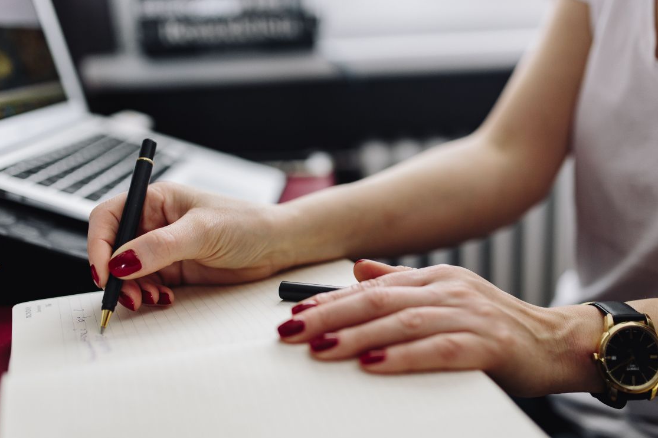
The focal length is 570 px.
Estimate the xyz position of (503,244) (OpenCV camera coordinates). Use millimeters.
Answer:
(421, 61, 1373)

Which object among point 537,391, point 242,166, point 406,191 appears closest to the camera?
point 537,391

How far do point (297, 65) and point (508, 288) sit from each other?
748mm

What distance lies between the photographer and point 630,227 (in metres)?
0.65

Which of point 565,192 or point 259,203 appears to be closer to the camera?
point 259,203

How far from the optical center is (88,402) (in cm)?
30

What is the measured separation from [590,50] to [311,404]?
0.62 m

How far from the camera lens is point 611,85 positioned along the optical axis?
0.66m

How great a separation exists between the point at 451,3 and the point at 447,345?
4.30ft

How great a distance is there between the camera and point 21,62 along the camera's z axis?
2.41 ft

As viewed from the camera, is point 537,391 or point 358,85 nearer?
point 537,391

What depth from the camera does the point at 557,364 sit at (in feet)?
1.30

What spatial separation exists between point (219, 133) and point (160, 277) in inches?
33.0

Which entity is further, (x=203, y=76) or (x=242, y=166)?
(x=203, y=76)

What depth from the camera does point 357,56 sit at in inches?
49.9

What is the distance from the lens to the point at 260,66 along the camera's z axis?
3.93 feet

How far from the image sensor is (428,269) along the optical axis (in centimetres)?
40

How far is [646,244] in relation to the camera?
61 cm

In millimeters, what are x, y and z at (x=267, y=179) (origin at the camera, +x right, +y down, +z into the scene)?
(-87, -55, 802)

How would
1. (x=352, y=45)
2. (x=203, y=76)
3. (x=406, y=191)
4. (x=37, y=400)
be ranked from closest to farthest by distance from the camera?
1. (x=37, y=400)
2. (x=406, y=191)
3. (x=203, y=76)
4. (x=352, y=45)

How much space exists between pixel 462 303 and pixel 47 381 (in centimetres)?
25

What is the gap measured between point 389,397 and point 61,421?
0.17 m

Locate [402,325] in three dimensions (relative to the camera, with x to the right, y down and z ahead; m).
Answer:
(0.05, 0.07, 0.35)
